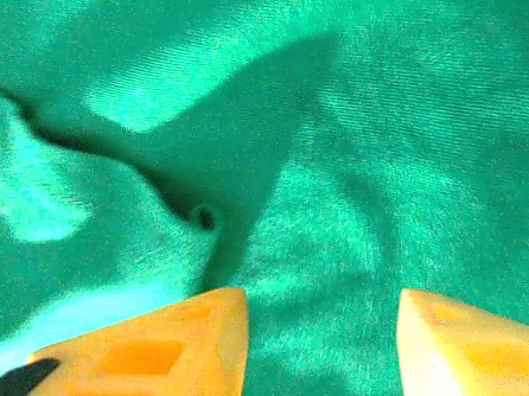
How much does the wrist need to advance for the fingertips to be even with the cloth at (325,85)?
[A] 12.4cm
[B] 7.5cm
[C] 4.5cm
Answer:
C
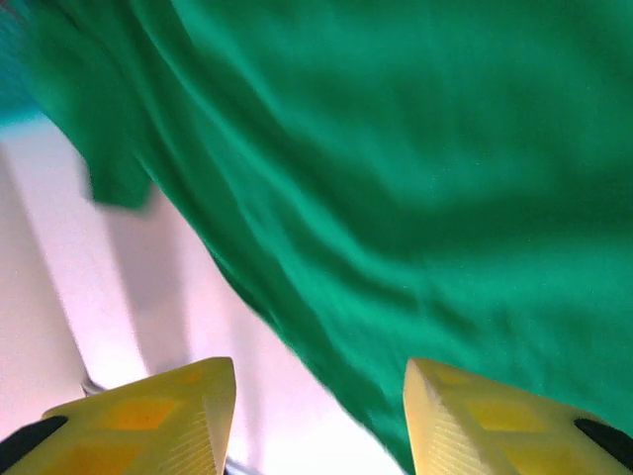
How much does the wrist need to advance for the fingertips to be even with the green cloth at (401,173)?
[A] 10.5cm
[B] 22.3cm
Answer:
A
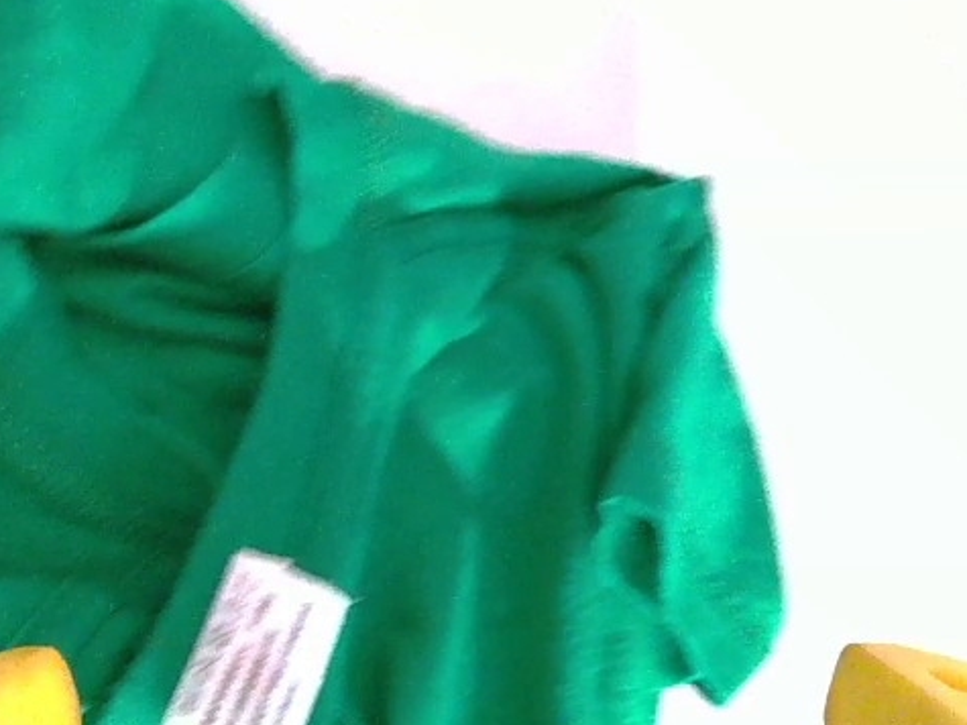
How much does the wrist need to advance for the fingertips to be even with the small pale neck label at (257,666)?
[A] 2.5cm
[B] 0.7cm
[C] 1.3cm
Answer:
A
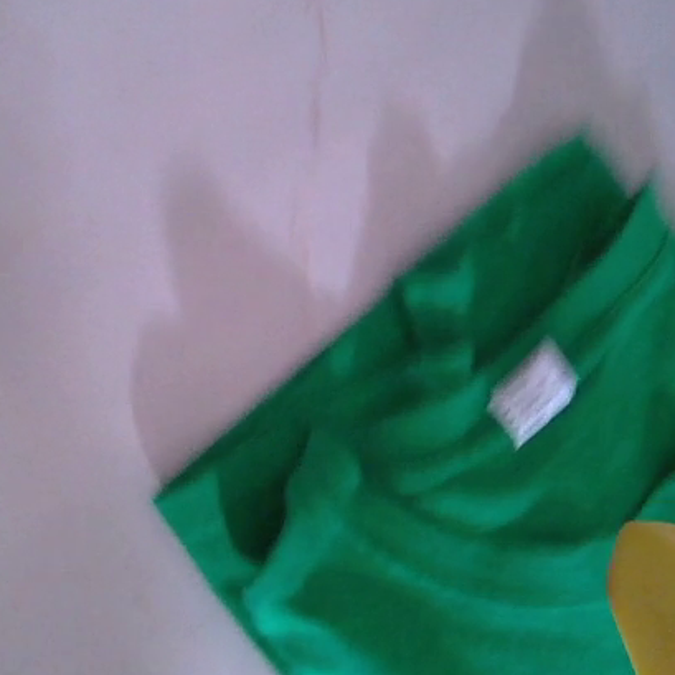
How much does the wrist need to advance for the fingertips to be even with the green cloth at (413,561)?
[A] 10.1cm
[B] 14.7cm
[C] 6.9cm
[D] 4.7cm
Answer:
A
